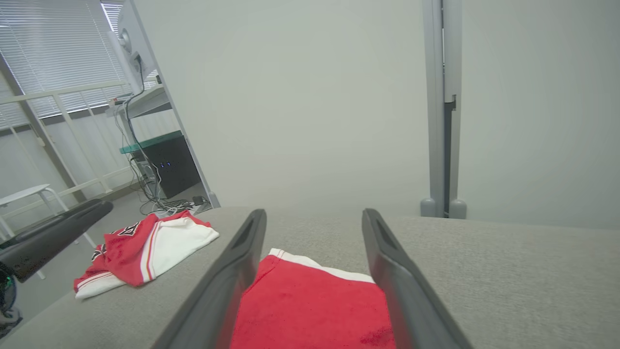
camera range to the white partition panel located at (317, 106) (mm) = 709
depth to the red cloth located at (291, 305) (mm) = 196
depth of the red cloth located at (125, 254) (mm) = 396
